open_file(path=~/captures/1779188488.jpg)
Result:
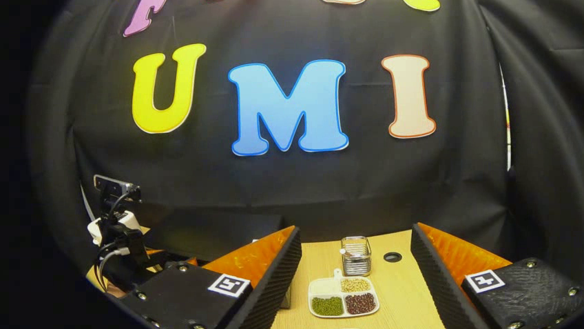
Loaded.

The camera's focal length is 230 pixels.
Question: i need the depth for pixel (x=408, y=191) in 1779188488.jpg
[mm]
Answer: Estimated at 645 millimetres.

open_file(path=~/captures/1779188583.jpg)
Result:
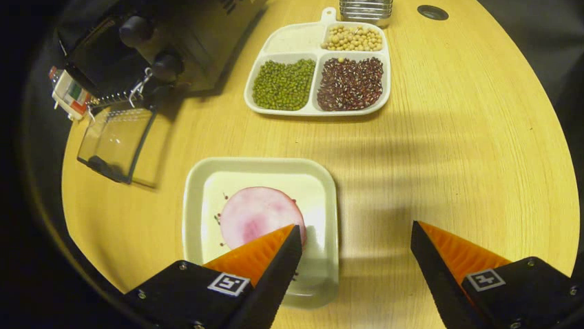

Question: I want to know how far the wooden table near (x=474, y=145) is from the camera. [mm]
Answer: The wooden table near (x=474, y=145) sits about 152 millimetres away.

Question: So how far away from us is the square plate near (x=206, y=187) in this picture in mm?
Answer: It's about 215 millimetres away.

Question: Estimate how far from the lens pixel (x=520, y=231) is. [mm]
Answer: About 113 millimetres from the camera.

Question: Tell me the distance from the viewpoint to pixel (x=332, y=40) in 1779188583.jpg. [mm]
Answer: 207 millimetres from the camera.

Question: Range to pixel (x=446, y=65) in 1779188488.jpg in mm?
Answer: The camera is 545 millimetres from pixel (x=446, y=65) in 1779188488.jpg.

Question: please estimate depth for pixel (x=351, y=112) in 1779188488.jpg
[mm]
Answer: Roughly 606 millimetres.

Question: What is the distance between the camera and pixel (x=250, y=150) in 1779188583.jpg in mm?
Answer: 215 millimetres from the camera.

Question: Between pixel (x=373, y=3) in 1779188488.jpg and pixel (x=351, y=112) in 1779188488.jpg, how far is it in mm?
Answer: approx 469 millimetres

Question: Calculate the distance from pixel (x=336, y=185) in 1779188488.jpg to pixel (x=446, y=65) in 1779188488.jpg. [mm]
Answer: Roughly 604 millimetres.

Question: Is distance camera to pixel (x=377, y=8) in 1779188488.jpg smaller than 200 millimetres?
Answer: no

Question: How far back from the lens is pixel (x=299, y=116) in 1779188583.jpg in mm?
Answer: I'd estimate 211 millimetres.

